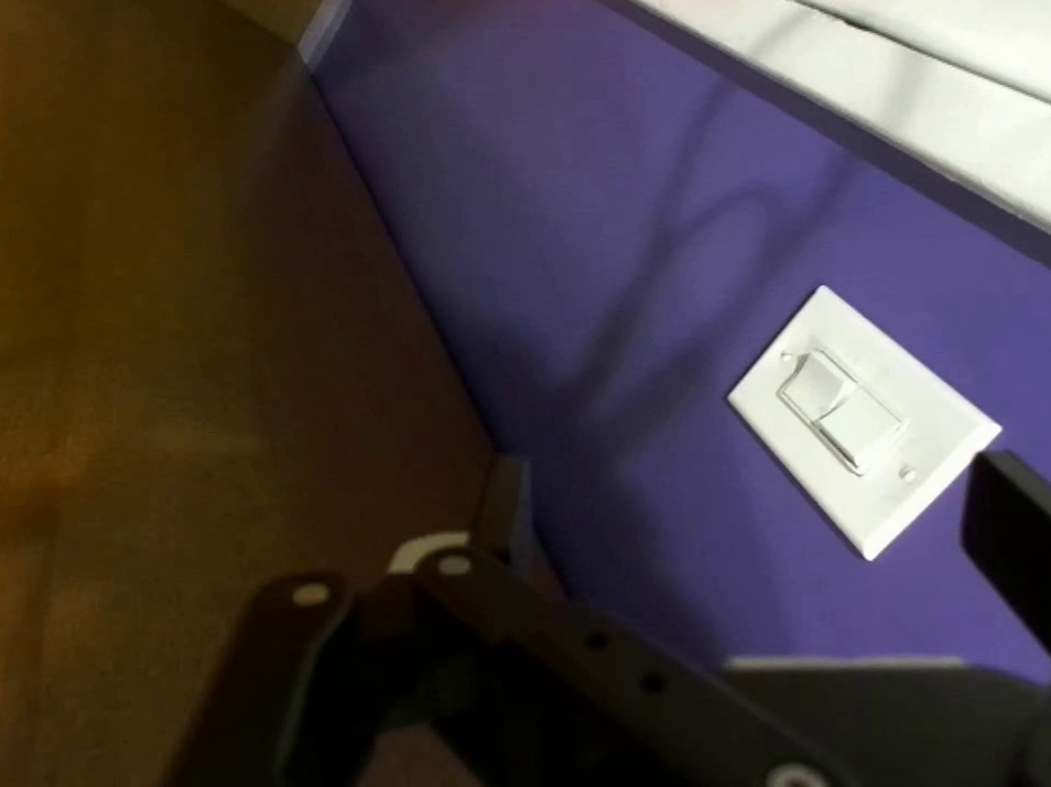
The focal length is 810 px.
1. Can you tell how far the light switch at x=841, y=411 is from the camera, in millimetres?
Depth: 382mm.
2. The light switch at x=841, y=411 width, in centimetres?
Approximately 3.1cm.
